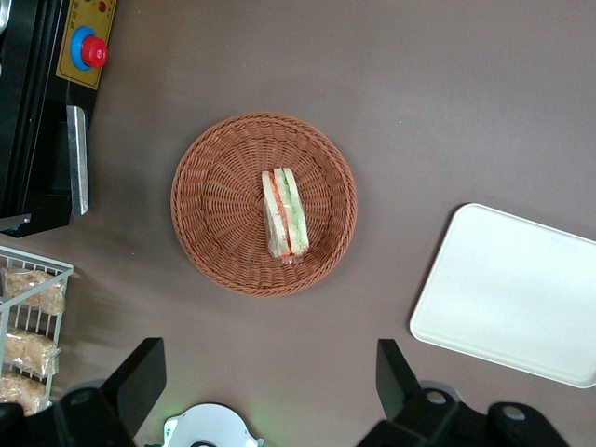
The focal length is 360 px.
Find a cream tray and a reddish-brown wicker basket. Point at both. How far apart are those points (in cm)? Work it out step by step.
Cream tray: at (507, 290), depth ≈ 64.0 cm
Reddish-brown wicker basket: at (219, 204), depth ≈ 61.2 cm
Difference in the image plane ≈ 52.9 cm
Depth difference = 64.0 − 61.2 = 2.8 cm
Total distance = √(difference in the image plane² + depth difference²) = √(52.9² + 2.8²) = 53.0 cm
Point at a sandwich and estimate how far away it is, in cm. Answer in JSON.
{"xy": [284, 213], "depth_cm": 52.8}
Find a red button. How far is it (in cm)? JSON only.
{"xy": [88, 47], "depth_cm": 49.2}
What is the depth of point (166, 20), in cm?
56.6
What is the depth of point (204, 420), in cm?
66.1
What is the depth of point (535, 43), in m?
0.558
